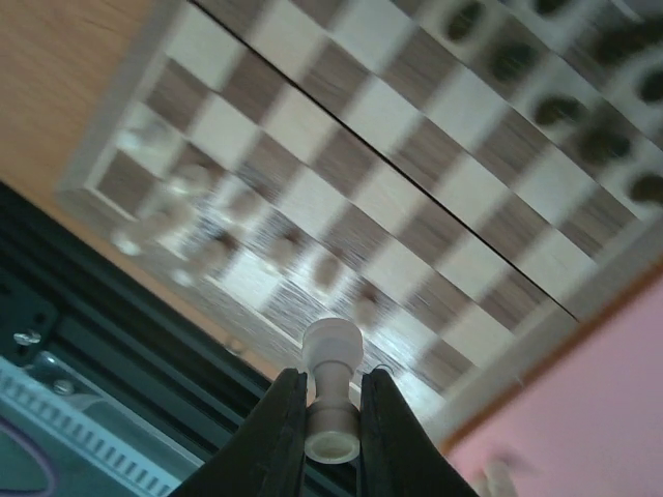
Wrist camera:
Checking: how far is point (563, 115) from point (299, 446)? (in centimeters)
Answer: 19.0 centimeters
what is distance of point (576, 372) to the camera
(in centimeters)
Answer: 25.7 centimeters
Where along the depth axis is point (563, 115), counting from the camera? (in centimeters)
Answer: 18.9 centimeters
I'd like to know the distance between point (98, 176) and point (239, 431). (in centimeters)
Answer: 22.2 centimeters
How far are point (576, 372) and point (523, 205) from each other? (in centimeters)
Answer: 12.5 centimeters
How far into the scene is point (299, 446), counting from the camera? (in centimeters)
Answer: 7.6 centimeters
